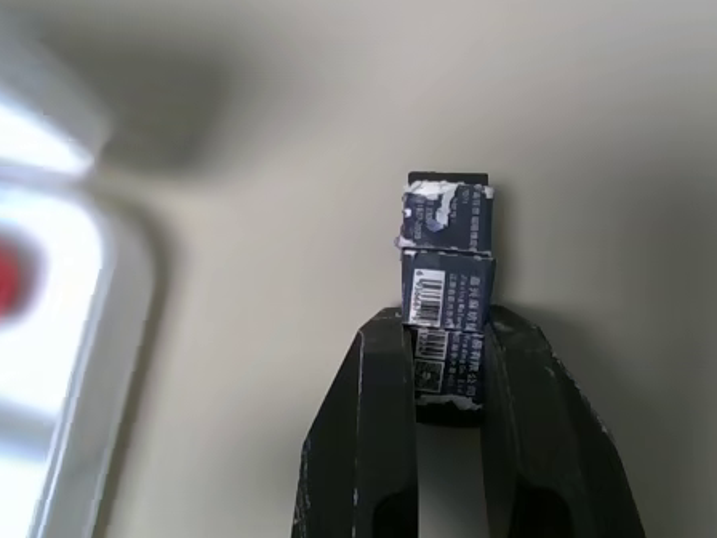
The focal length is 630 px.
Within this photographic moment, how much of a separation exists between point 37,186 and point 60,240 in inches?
0.45

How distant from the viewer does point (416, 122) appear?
5.05 inches

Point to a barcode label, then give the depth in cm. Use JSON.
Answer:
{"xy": [448, 266], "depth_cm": 11.3}

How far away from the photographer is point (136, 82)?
13.9 cm

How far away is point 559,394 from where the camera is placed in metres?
0.09

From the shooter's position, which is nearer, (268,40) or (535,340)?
(535,340)

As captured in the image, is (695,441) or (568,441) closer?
(568,441)

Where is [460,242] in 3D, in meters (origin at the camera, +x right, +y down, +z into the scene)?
(0.018, -0.005, 0.113)

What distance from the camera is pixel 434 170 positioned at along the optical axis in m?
0.13

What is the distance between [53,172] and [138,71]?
29 millimetres

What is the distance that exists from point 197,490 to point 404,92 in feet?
0.29

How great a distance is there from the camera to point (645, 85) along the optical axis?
127 mm

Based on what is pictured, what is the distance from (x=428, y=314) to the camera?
11.3 cm

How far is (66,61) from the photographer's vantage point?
0.14 m

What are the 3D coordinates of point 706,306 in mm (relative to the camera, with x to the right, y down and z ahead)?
(69, 7, 121)

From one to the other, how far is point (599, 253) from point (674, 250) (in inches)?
0.59

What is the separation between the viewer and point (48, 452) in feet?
0.41

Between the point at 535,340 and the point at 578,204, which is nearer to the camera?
the point at 535,340
